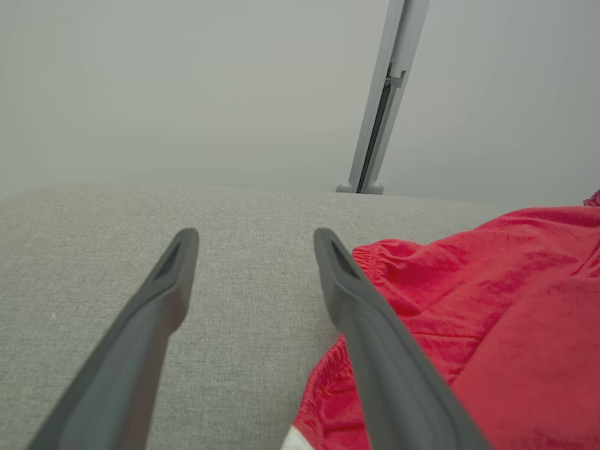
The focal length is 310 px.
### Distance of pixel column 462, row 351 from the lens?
202 mm

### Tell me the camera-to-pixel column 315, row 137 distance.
744 mm

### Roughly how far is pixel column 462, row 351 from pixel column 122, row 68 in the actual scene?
763 mm

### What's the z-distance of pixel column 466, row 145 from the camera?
810 mm

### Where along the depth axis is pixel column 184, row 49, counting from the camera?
614 mm

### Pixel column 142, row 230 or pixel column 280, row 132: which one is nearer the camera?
pixel column 142, row 230

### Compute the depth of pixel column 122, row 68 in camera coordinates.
616 mm

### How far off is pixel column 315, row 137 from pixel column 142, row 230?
531 mm

